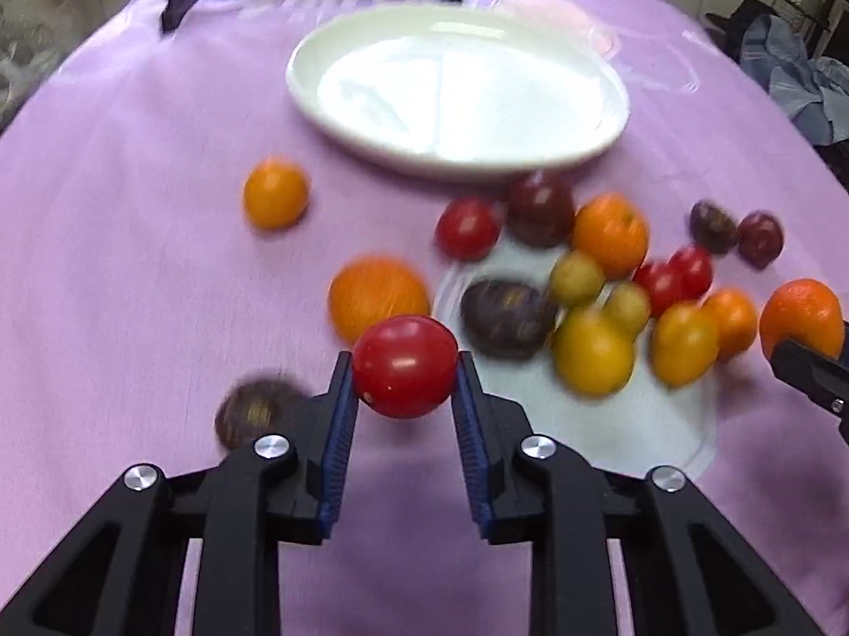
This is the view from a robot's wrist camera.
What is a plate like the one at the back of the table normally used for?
It is normally used for serving or holding food.
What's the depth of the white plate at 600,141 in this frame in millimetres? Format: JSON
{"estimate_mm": 238}
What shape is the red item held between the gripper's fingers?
It is round, like a slightly flattened ball.
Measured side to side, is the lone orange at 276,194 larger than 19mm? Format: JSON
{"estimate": true}
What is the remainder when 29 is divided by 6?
5
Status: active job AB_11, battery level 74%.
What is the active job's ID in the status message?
AB_11
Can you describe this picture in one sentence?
A black gripper holds a shiny red tomato-like fruit above a table with a purple cloth, where small colourful fruits are scattered near a white plate.
